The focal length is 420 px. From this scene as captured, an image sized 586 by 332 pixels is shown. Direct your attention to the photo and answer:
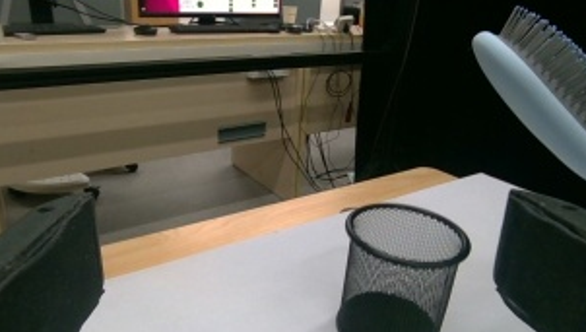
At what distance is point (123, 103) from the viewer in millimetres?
1352

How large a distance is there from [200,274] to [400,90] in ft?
4.129

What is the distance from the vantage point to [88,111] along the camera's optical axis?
1.296 m

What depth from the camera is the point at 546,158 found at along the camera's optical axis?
1366mm

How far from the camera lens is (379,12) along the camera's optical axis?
1.469 meters

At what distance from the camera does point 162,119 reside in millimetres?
1455

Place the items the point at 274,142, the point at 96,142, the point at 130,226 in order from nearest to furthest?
the point at 96,142, the point at 130,226, the point at 274,142

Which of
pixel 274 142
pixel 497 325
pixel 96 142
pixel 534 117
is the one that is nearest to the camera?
pixel 534 117

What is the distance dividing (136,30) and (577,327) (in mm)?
1595

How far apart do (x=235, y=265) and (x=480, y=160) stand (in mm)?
1331

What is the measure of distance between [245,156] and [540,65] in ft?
6.476

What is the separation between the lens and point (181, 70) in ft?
3.625

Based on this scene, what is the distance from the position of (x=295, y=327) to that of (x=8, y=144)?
122.6 centimetres

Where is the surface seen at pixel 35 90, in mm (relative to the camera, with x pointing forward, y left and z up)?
(1186, 762, 225)

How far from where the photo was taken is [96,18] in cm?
167.8

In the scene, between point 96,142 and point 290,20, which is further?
point 290,20

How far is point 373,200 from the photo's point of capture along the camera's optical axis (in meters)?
0.636

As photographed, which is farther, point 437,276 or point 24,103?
point 24,103

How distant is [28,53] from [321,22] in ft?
4.065

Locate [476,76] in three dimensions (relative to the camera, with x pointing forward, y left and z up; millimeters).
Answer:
(1514, -621, 303)

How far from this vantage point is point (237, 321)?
0.356 metres

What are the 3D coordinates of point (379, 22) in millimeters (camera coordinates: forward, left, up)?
(1481, -287, 485)

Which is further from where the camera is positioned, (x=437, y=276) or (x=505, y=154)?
(x=505, y=154)
